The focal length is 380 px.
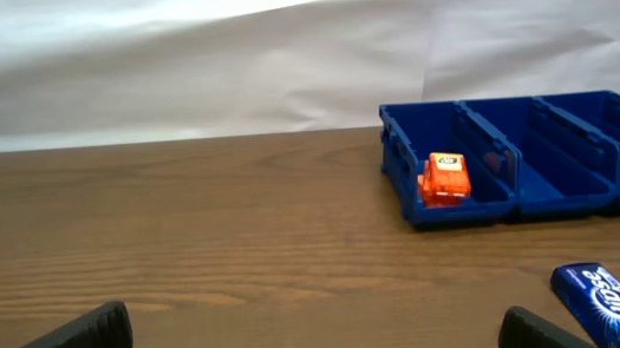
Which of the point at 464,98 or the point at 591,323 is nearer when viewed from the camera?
the point at 591,323

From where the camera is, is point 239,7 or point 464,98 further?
point 464,98

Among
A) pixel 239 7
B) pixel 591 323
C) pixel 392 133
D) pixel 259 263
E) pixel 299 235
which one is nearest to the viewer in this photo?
pixel 591 323

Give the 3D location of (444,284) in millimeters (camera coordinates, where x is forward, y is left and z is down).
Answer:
(326, -116, 96)

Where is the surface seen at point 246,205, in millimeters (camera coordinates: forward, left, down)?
(448, 75, 38)

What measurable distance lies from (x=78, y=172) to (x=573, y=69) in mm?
767

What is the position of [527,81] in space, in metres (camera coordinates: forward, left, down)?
(0.612, -0.345, -0.146)

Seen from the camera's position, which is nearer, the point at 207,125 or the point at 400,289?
the point at 400,289

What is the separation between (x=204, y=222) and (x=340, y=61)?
313 mm

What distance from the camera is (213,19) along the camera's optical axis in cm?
54.0

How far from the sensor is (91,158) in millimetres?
582

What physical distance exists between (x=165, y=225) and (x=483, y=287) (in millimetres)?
326

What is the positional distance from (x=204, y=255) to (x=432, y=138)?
31.6 cm

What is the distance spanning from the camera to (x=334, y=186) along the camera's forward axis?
1.563ft

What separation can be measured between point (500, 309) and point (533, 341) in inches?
10.12

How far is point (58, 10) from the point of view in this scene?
0.53 metres

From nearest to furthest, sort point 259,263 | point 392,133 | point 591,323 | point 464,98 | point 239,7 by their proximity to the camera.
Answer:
point 591,323
point 259,263
point 392,133
point 239,7
point 464,98

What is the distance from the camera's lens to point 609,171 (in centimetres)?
37.2

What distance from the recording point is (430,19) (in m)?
0.55

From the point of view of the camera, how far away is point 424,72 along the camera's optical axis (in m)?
0.59

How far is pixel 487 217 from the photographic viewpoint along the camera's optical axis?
38.1 cm

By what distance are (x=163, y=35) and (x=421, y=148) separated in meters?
0.39

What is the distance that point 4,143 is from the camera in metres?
0.62
